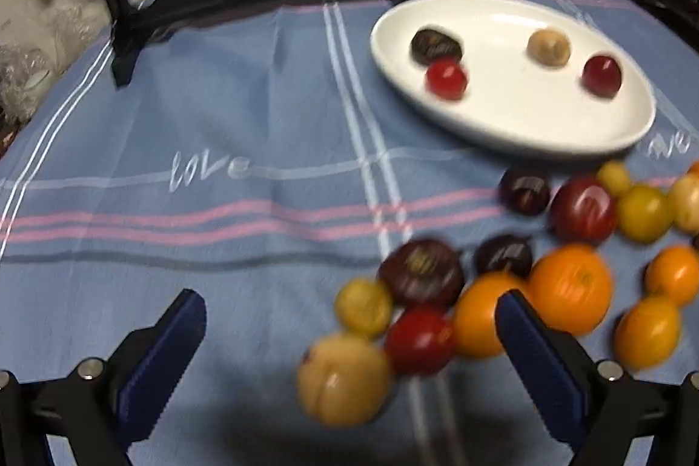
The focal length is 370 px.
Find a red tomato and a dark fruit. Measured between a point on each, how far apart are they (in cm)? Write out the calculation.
Red tomato: at (444, 77), depth ≈ 25.5 cm
Dark fruit: at (421, 274), depth ≈ 17.0 cm
Offset across the image ≈ 12.5 cm
Depth offset = 25.5 − 17.0 = 8.5 cm
Distance = √(offset across the image² + depth offset²) = √(12.5² + 8.5²) = 15.1 cm
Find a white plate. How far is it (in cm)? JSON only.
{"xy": [518, 104], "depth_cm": 27.0}
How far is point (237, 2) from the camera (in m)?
0.392
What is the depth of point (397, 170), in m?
0.233
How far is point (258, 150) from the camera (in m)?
0.256
